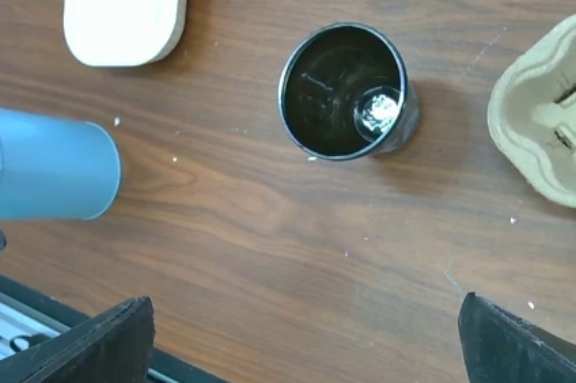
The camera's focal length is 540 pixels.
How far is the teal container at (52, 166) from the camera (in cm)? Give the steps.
Actual size ≈ 9.6 cm
Opposite edges: (22, 217), (27, 112)
Apparent size = √((27 − 22)² + (217 − 112)²) = 105 px
Depth = focal length × actual size / apparent size = 540 × 9.6 / 105 = 49.4 cm
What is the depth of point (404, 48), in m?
0.429
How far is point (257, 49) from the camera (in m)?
0.486
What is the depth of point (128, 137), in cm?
55.8
